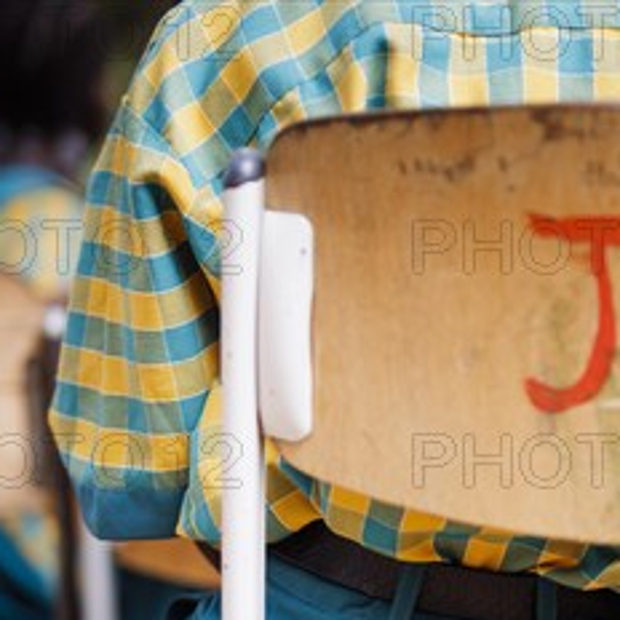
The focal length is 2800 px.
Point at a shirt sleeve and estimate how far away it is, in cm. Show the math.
Pixel: (137, 340)
Endpoints: (126, 533), (142, 121)
Size in pixels = sqrt((142 - 126)**2 + (533 - 121)**2) = 412 px
Real size ~ 20.0 cm
Depth = focal length * real size / size in pixels = 2800 * 20.0 / 412 = 135.9 cm
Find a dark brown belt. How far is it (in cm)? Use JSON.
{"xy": [444, 583], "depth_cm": 134.1}
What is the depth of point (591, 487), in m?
1.206
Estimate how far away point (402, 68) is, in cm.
131.2
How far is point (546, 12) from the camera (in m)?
1.317
